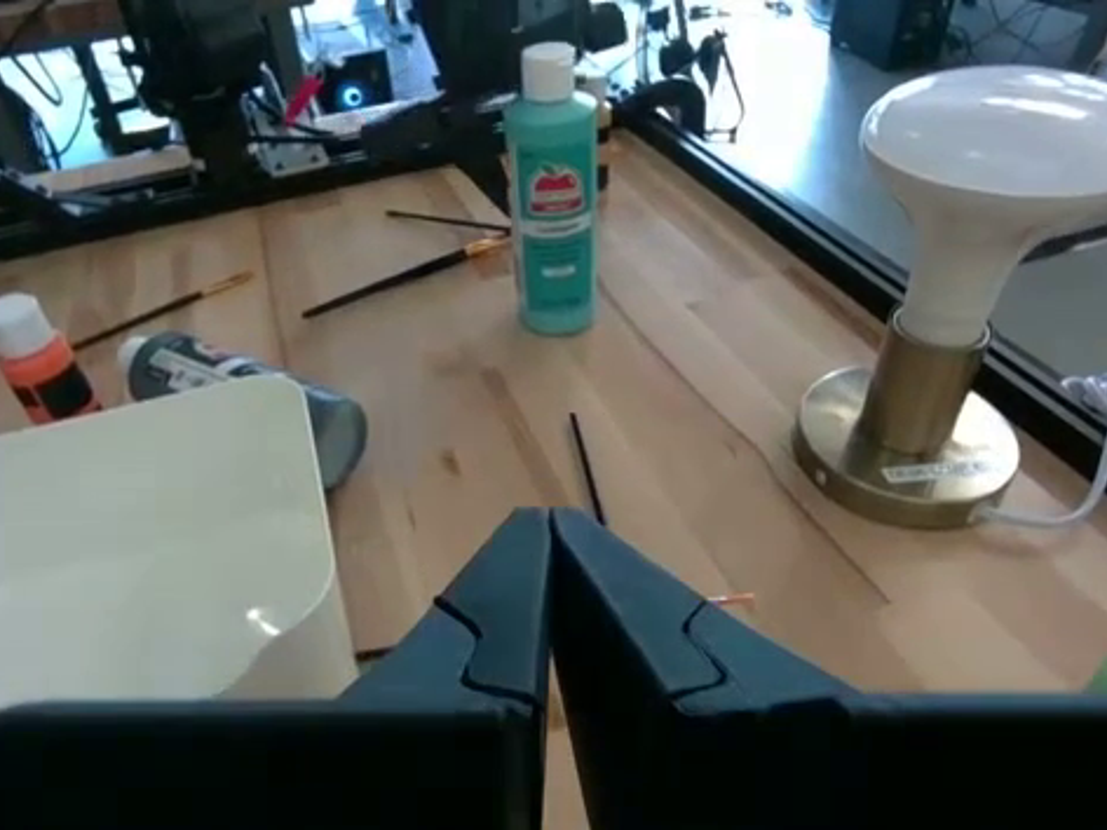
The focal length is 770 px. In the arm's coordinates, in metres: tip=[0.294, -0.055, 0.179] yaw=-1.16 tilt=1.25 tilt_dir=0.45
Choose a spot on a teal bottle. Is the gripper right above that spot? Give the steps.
Teal bottle: pixel (552, 113)
Going straight down, the gripper lands: below the picture
Offset right in the picture ≈ 0.015 m
Offset up in the picture ≈ 0.326 m
Picture right, in the arm's axes = (cos(yaw), sin(yaw)) = (cos(-1.16), sin(-1.16)) = (0.399, -0.917)
Picture up, in the arm's axes = (-sin(yaw), cos(yaw)) = (0.917, 0.399)
Move = offset right × picture right + offset up × picture up = 0.015 × (0.399, -0.917) + 0.326 × (0.917, 0.399) = (0.305, 0.116) m
Target = tip + move = (0.294, -0.055) + (0.305, 0.116) = (0.599, 0.061) m
Length of the move = √(0.305² + 0.116²) = 0.326 m
Lined up (within 0.02 m)? 0.326 ≥ 0.02, so no
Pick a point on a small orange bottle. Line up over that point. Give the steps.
Small orange bottle: pixel (48, 378)
Going straight down, the gripper lands: below the picture
Offset right in the picture ≈ -0.246 m
Offset up in the picture ≈ 0.231 m
Picture right, in the arm's axes = (cos(yaw), sin(yaw)) = (cos(-1.16), sin(-1.16)) = (0.399, -0.917)
Picture up, in the arm's axes = (-sin(yaw), cos(yaw)) = (0.917, 0.399)
Move = offset right × picture right + offset up × picture up = -0.246 × (0.399, -0.917) + 0.231 × (0.917, 0.399) = (0.114, 0.318) m
Target = tip + move = (0.294, -0.055) + (0.114, 0.318) = (0.408, 0.263) m
Length of the move = √(0.114² + 0.318²) = 0.338 m
Lined up to begin with (within 0.02 m)? 0.338 ≥ 0.02, so no
